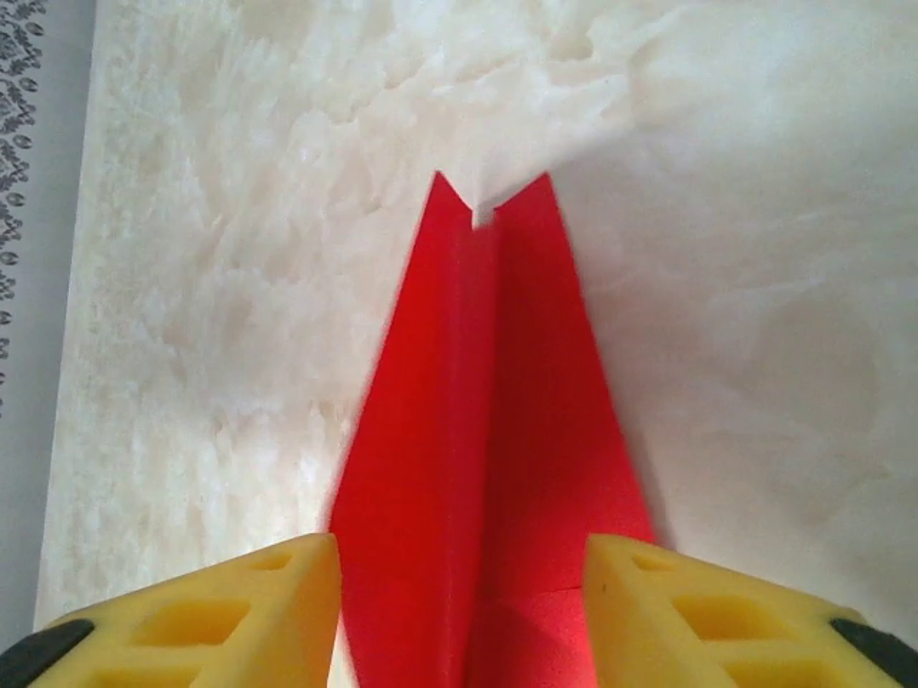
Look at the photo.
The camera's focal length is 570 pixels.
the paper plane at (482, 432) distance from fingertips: 59 millimeters
